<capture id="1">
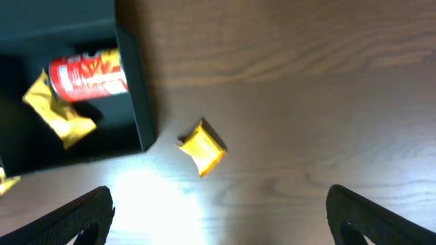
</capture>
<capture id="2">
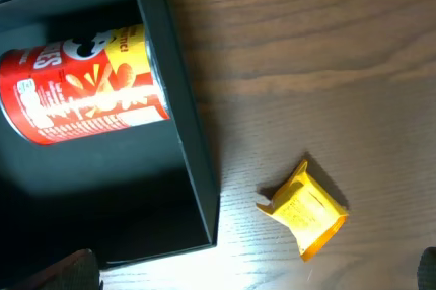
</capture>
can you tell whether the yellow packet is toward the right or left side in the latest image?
right
